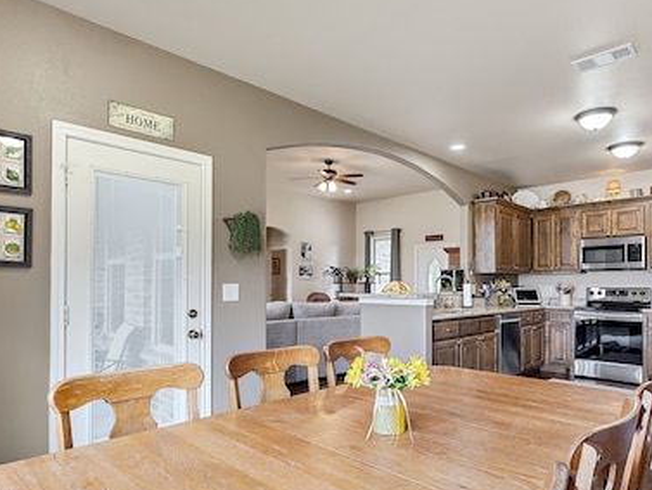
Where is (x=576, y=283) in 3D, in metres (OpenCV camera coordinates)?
(3.64, 0.57, 6.48)

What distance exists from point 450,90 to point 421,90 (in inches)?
9.0

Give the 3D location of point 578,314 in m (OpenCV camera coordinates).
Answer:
(3.26, 0.90, 5.73)

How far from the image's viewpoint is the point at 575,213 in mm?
6305

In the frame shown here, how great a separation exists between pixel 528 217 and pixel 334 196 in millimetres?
3780

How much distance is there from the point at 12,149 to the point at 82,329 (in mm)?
1000

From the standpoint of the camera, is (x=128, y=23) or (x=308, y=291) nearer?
(x=128, y=23)

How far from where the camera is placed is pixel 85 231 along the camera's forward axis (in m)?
2.73

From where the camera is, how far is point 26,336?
2.47m

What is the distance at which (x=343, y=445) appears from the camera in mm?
1269

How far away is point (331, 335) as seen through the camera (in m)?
5.46

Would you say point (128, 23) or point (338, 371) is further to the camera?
point (338, 371)

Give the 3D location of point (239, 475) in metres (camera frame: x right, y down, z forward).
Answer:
(-0.21, 0.56, 1.08)

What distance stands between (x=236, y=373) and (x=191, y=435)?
432mm

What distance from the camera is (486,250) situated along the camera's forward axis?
5.90 meters

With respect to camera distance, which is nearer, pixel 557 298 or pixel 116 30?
pixel 116 30

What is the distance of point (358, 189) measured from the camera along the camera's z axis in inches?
333

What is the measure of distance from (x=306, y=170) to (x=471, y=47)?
13.5 ft

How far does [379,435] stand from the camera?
1.36 metres

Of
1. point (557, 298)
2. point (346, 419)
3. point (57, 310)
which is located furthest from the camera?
point (557, 298)

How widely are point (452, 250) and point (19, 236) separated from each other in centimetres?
686

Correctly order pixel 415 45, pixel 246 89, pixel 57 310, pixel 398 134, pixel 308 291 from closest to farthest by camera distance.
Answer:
pixel 57 310, pixel 415 45, pixel 246 89, pixel 398 134, pixel 308 291

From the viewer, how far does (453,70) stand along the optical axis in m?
3.36
